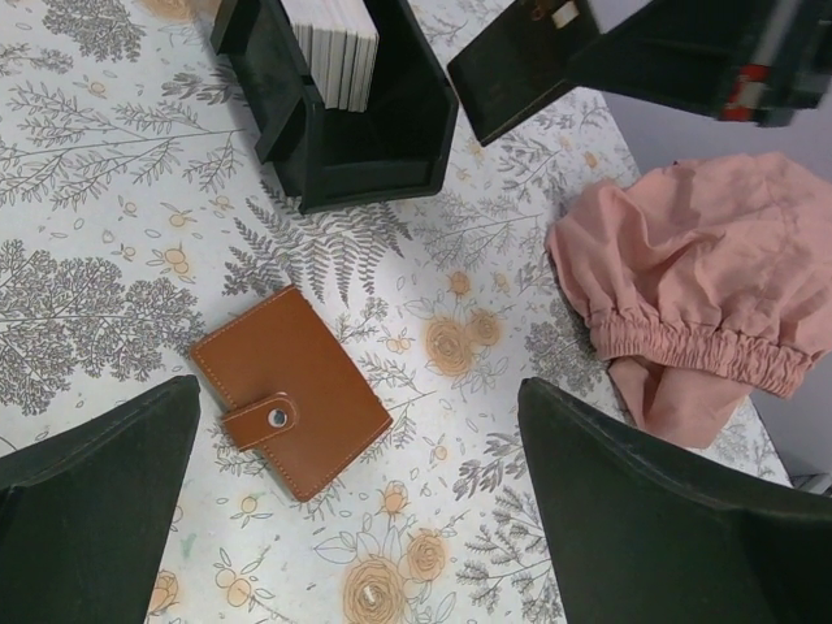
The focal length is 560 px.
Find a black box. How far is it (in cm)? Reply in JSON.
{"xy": [360, 168], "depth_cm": 36.1}
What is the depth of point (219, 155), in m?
0.364
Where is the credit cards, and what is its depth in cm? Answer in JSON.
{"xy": [336, 46], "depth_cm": 35.6}
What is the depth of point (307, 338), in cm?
33.0
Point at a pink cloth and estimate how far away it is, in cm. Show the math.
Location: (713, 260)
Edges: (664, 168), (788, 395)
Apparent size = √((788 − 664)² + (395 − 168)²) = 259 px
Actual size ≈ 21.9 cm
Depth = focal length × actual size ÷ apparent size = 560 × 21.9 ÷ 259 = 47.4 cm
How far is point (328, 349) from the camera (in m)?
0.336
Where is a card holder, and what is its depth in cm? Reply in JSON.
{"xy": [291, 390], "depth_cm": 31.4}
